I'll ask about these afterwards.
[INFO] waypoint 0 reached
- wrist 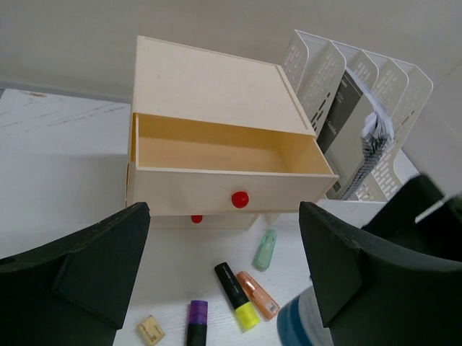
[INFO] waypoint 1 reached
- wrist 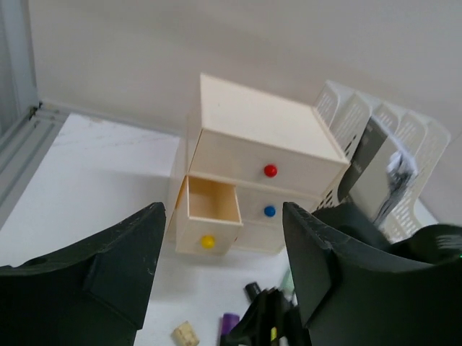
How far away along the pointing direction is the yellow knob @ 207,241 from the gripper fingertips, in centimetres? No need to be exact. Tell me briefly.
9 cm.
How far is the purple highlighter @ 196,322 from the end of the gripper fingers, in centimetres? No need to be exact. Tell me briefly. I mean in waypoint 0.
Approximately 31 cm.
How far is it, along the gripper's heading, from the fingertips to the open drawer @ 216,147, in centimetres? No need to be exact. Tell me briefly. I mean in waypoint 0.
Roughly 19 cm ahead of the tips.
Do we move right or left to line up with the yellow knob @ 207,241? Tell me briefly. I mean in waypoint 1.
My answer: left.
